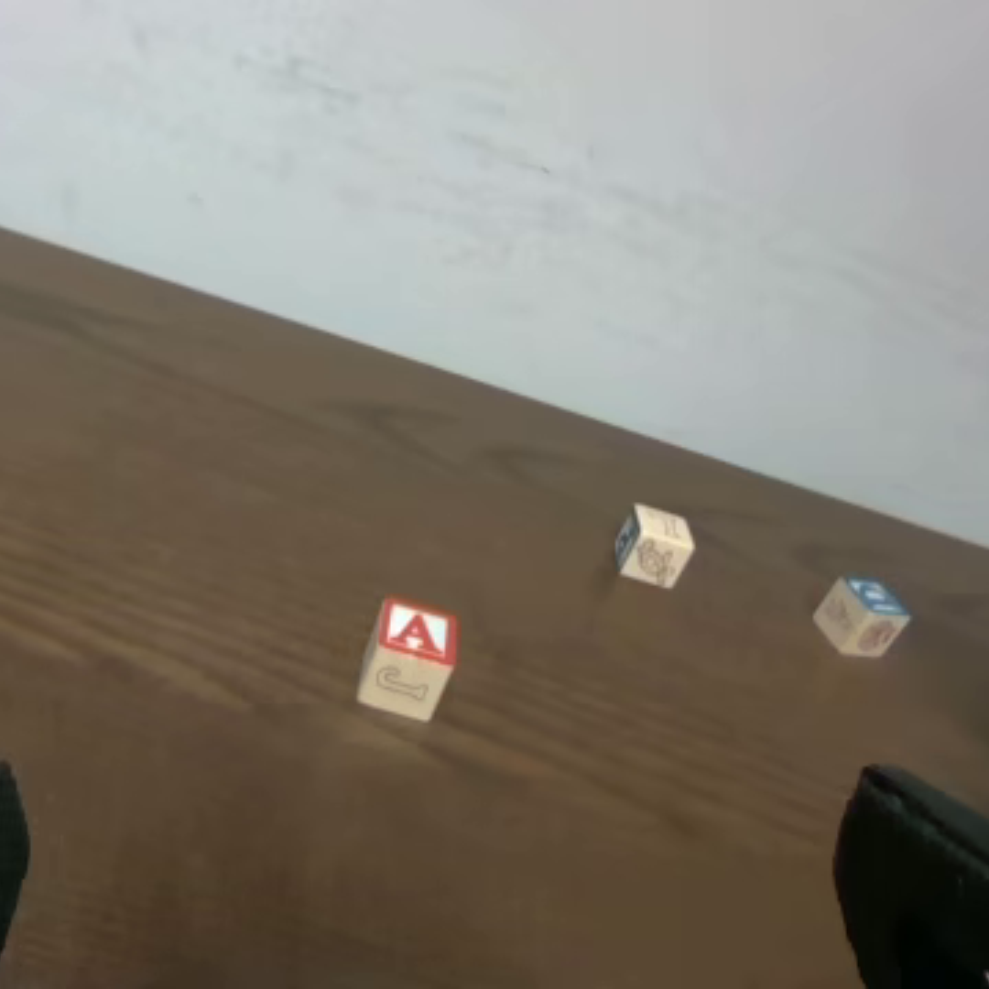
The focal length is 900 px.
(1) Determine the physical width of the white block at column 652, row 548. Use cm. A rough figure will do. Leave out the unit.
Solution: 4
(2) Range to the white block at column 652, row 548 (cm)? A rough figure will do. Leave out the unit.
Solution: 46
